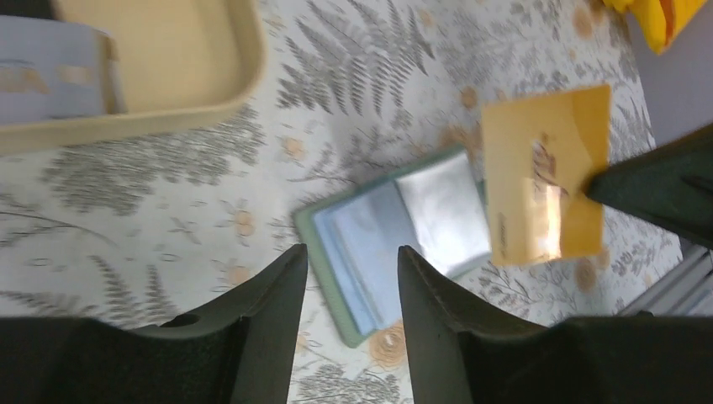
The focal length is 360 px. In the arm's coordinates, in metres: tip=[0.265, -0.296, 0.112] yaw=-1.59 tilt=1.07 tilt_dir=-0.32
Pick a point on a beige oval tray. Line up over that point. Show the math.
Beige oval tray: pixel (189, 41)
Spot straight below the gripper: (279, 250)
Gap right in the image ≈ -0.063 m
Gap up in the image ≈ 0.129 m
Image right, in the arm's axes = (cos(yaw), sin(yaw)) = (cos(-1.59), sin(-1.59)) = (-0.019, -1.000)
Image up, in the arm's axes = (-sin(yaw), cos(yaw)) = (1.000, -0.019)
Move = gap right · image right + gap up · image up = -0.063 · (-0.019, -1.000) + 0.129 · (1.000, -0.019) = (0.130, 0.061) m
Target = tip + move = (0.265, -0.296) + (0.130, 0.061) = (0.395, -0.235) m
Distance to move = √(0.130² + 0.061²) = 0.144 m
Already lined up (within 0.02 m)? 0.144 ≥ 0.02, so no
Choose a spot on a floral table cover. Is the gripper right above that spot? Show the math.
Floral table cover: pixel (145, 219)
Spot straight below the gripper: (279, 250)
Gap right in the image ≈ -0.080 m
Gap up in the image ≈ 0.017 m
Image right, in the arm's axes = (cos(yaw), sin(yaw)) = (cos(-1.59), sin(-1.59)) = (-0.019, -1.000)
Image up, in the arm's axes = (-sin(yaw), cos(yaw)) = (1.000, -0.019)
Move = gap right · image right + gap up · image up = -0.080 · (-0.019, -1.000) + 0.017 · (1.000, -0.019) = (0.019, 0.080) m
Target = tip + move = (0.265, -0.296) + (0.019, 0.080) = (0.284, -0.216) m
Distance to move = √(0.019² + 0.080²) = 0.082 m
Lined up (within 0.02 m)? 0.082 ≥ 0.02, so no
